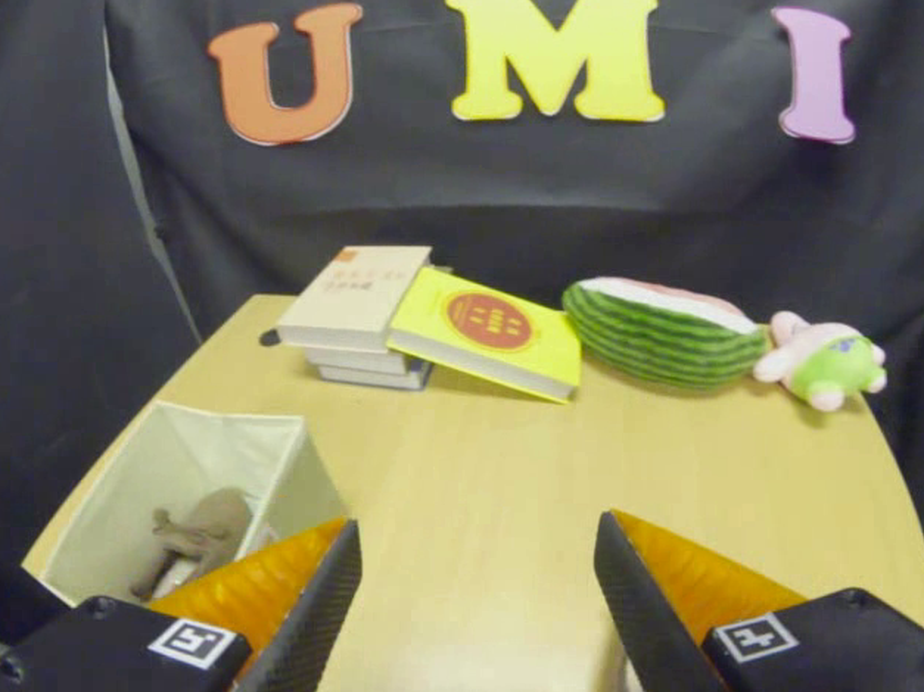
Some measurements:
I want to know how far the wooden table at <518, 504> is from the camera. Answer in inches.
around 20 inches
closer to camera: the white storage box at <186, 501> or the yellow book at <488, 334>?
the white storage box
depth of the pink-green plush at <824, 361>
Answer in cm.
around 55 centimeters
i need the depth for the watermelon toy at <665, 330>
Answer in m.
around 0.60 meters
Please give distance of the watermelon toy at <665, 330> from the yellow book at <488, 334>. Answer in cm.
around 24 centimeters
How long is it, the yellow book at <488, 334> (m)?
around 0.27 meters
